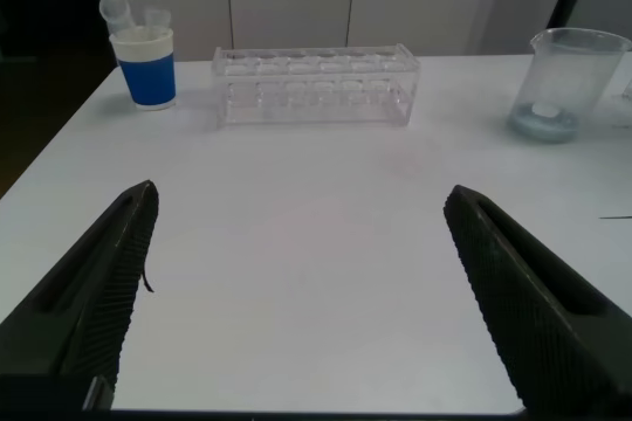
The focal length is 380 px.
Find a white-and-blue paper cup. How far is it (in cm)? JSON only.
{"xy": [144, 56], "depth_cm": 46.0}
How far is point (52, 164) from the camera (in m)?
0.414
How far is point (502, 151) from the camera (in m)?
0.416
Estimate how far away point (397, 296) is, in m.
0.273
